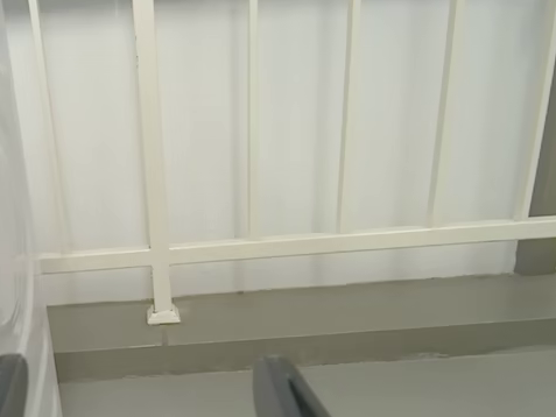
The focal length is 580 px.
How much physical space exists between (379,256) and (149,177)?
0.62 metres

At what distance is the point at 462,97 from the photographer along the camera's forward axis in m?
1.38

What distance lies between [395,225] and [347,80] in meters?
0.35

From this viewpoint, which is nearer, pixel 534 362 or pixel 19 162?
pixel 19 162

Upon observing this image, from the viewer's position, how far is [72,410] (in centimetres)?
99.0

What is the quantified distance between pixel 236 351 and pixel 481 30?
80.4 cm

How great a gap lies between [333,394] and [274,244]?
35.6cm

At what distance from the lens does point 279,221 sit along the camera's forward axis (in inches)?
54.79

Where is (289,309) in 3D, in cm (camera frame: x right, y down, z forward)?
(2.5, 22.9, 135.8)

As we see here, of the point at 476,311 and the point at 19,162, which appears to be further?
the point at 476,311

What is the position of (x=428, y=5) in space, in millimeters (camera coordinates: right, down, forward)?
(275, -389, 1337)

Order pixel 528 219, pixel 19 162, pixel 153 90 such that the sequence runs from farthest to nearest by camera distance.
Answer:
pixel 528 219, pixel 153 90, pixel 19 162

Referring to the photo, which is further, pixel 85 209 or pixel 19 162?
pixel 85 209

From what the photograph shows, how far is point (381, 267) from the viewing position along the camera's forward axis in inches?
59.07

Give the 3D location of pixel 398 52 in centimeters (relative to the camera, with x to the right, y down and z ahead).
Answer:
(22.4, -30.5, 134.6)

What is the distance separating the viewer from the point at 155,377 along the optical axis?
1.14 meters

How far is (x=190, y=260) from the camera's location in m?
1.26

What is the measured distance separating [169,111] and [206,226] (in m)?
0.27

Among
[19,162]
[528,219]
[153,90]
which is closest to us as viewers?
[19,162]

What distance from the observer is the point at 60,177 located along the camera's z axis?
4.111ft

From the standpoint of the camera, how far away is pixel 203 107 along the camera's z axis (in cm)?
133.3

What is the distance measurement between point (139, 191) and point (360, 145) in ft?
1.61

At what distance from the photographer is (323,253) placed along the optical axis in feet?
4.39
